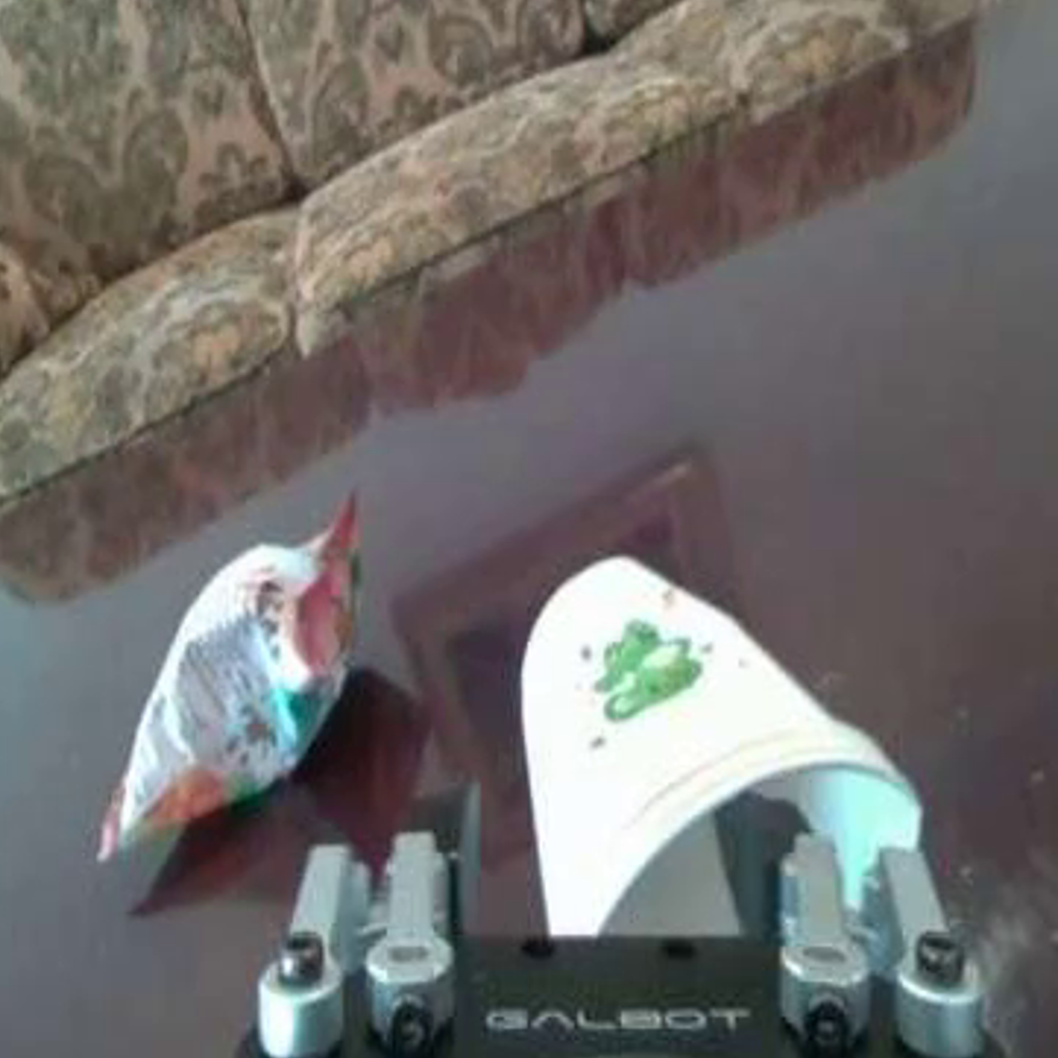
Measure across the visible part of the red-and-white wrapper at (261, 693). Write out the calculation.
Physical span ≈ 5.6 cm
Edge pixels: (169, 654), (322, 720)
Span in the image = √((322 - 169)² + (720 - 654)²) = 167 px
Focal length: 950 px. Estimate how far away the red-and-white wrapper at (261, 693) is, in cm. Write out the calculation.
Distance from the camera = focal length · physical span / span in the image = 950 · 5.6 / 167 = 31.9 cm
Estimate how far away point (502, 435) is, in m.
0.513
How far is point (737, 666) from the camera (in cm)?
22.2
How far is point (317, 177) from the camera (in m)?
1.605
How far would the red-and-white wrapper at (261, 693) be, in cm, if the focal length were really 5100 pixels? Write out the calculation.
Distance from the camera = focal length · physical span / span in the image = 5100 · 5.6 / 167 = 171.0 cm
